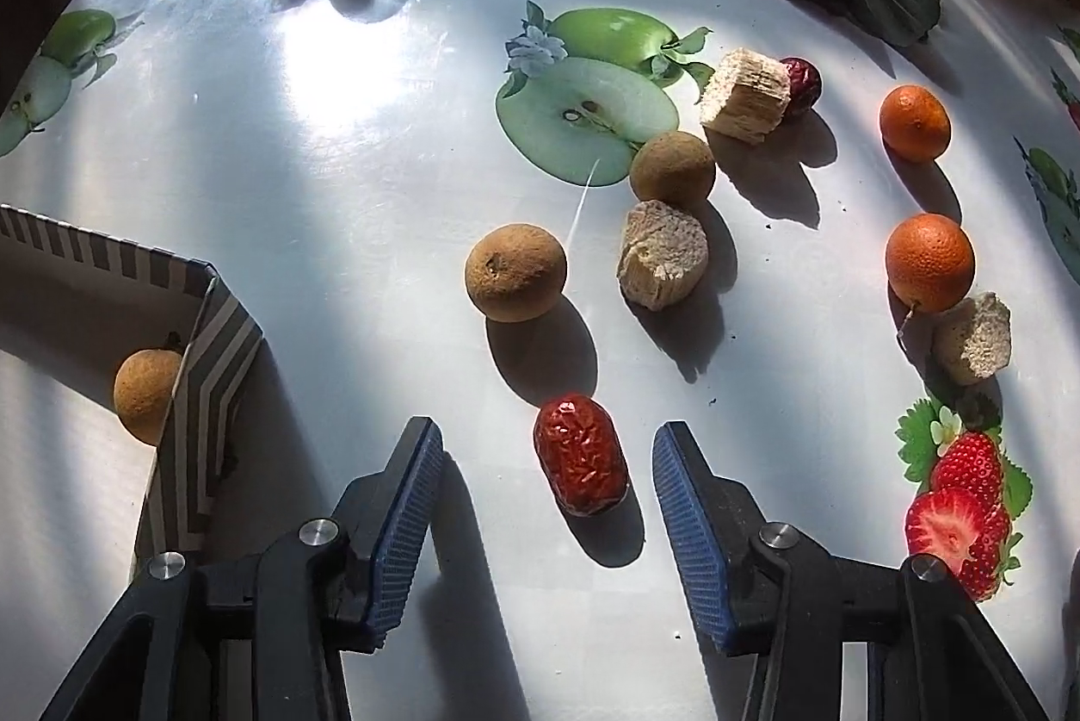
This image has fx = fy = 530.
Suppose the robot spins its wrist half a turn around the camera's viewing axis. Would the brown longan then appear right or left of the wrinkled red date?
right

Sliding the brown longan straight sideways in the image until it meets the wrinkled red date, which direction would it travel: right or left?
right

